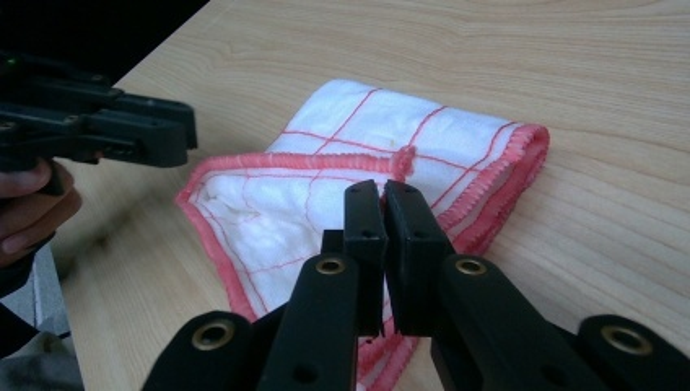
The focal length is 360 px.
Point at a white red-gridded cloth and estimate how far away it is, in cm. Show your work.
Pixel: (259, 199)
Edge pixels: (197, 228), (544, 127)
Size in pixels = √((544 - 197)² + (228 - 127)²) = 361 px
Actual size ≈ 18.1 cm
Depth = focal length × actual size / size in pixels = 360 × 18.1 / 361 = 18.0 cm
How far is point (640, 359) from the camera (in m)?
0.05
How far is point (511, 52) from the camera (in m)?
0.20
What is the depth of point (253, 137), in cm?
26.6
